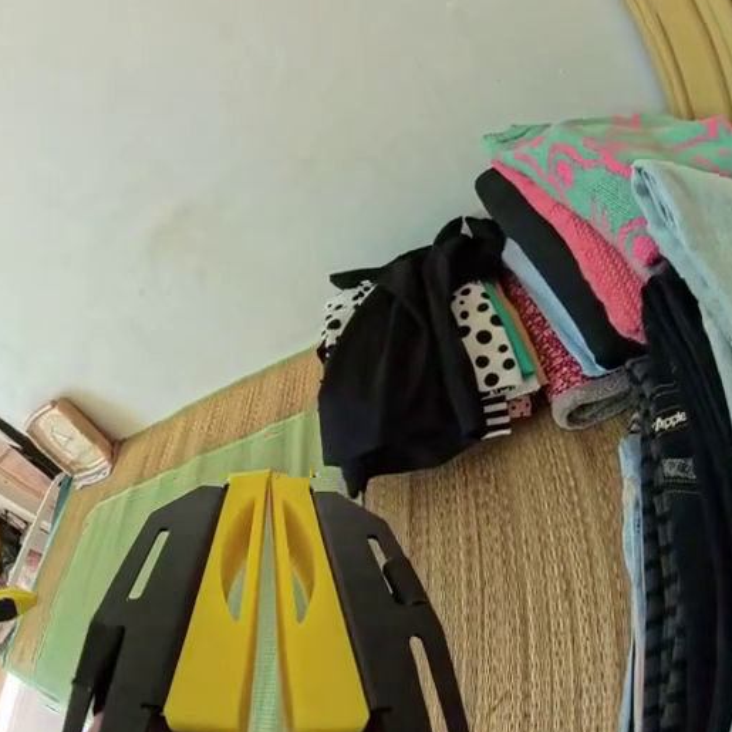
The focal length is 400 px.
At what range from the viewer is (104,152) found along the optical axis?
0.698 metres

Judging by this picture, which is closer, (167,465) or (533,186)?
(533,186)

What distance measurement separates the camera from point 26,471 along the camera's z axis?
1754mm

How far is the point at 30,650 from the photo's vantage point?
0.746 meters

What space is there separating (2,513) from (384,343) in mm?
3060

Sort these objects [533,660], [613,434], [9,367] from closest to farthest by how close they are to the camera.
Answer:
1. [533,660]
2. [613,434]
3. [9,367]

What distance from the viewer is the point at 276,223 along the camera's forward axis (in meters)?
0.837

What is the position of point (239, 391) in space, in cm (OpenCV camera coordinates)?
(-34.8, 6.2, 107.8)

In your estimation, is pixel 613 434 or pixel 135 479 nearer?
pixel 613 434

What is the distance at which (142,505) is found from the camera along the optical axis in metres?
0.964

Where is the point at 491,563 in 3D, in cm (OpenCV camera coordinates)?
(16.8, 23.3, 45.6)

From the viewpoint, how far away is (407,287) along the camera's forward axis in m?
0.647

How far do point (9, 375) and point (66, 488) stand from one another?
0.596 metres

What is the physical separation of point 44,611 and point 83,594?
0.280 m

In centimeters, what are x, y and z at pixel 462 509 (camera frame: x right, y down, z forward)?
(14.0, 19.0, 53.3)

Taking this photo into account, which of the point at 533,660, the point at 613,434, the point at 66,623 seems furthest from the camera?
the point at 66,623

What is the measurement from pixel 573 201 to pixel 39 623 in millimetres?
1711

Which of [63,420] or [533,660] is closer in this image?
[533,660]

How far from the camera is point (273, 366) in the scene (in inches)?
42.52

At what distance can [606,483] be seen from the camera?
0.465 meters

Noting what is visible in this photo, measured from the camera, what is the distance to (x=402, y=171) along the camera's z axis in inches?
30.38

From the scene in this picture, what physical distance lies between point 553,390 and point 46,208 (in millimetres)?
1103

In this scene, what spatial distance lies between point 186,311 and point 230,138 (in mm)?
449
